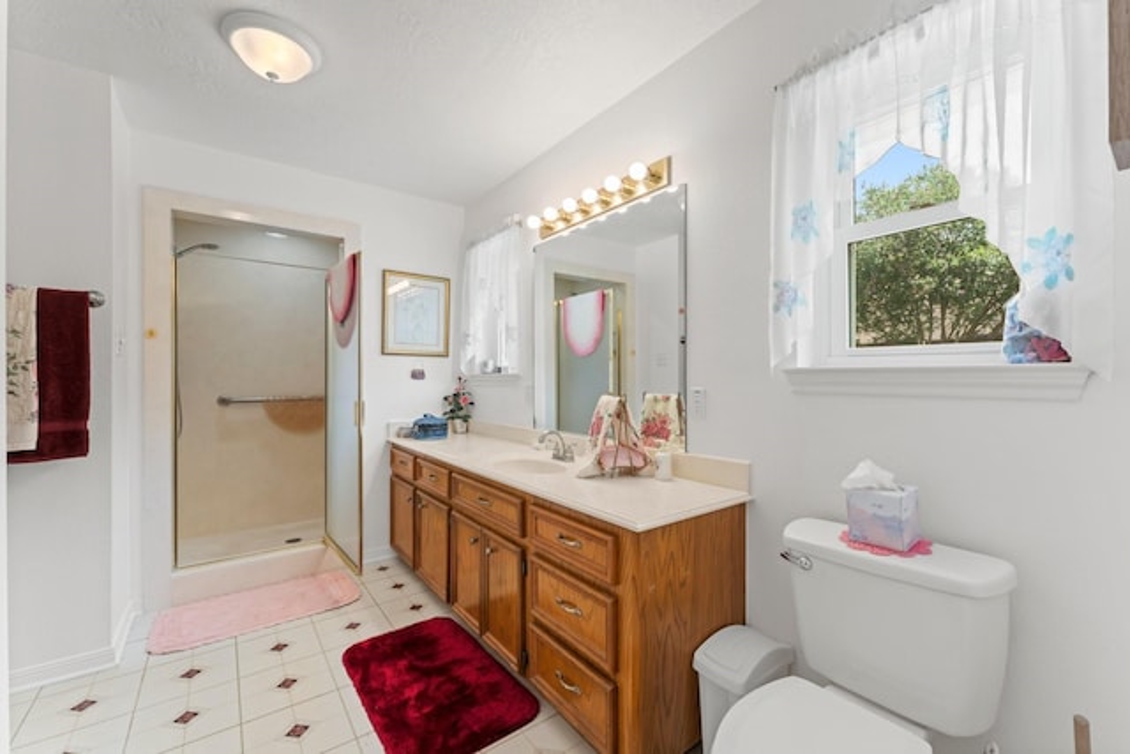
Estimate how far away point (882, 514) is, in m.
1.20
